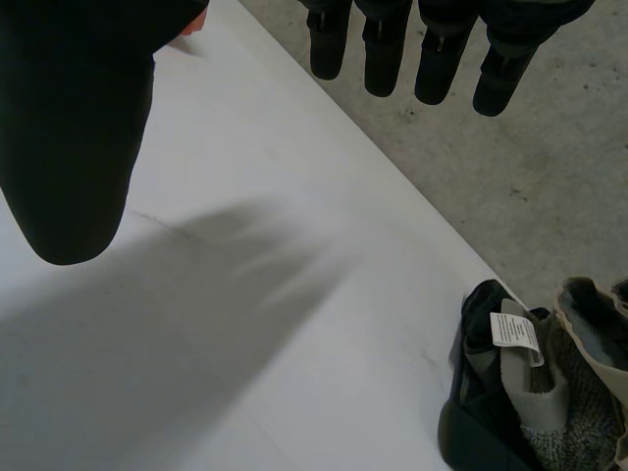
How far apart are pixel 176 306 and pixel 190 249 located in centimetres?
3.8

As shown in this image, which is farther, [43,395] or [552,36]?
[552,36]

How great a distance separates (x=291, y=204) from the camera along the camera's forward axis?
313 millimetres

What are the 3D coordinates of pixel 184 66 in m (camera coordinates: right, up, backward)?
(-0.114, 0.151, -0.350)

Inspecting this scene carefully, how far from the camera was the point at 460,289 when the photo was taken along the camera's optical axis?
17.79 inches

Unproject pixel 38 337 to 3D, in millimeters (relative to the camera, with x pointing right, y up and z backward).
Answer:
(-95, -37, -133)

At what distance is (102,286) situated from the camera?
6.34 inches

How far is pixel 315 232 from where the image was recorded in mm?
310

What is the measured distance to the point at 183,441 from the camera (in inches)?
5.62

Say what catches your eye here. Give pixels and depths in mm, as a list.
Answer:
- white care label (515, 333): 281 mm
- dark garment (470, 432): 234 mm
- grey knit (574, 413): 216 mm

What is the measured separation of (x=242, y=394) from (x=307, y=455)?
4.0 cm

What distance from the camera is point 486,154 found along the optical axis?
59.4 cm

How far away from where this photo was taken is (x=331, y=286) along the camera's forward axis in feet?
0.900

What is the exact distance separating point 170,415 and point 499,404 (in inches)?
8.19

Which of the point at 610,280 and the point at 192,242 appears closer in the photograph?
the point at 192,242

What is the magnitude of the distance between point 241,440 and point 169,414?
3.3cm

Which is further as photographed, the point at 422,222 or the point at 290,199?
the point at 422,222

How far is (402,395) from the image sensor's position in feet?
0.810
